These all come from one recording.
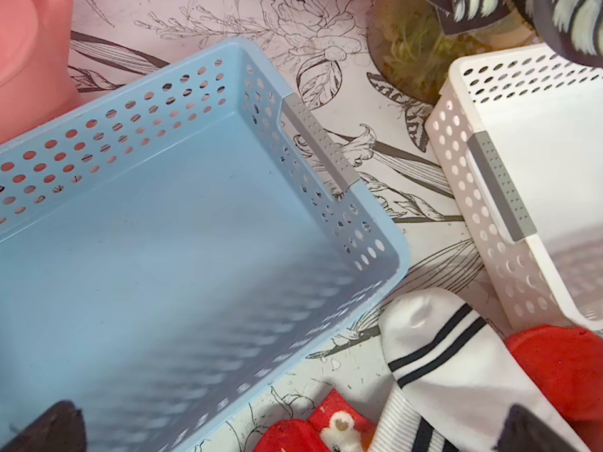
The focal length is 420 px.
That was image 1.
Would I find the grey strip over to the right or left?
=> Right.
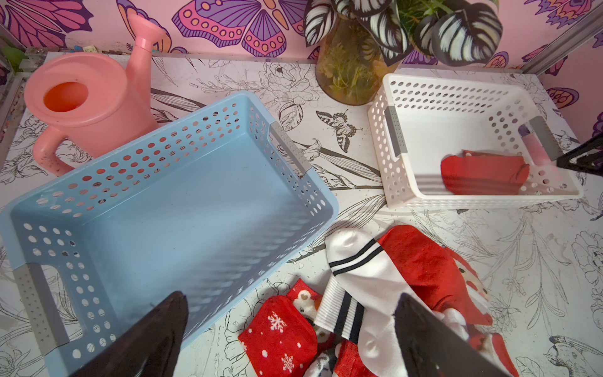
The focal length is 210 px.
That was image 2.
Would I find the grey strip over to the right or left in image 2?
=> Left.
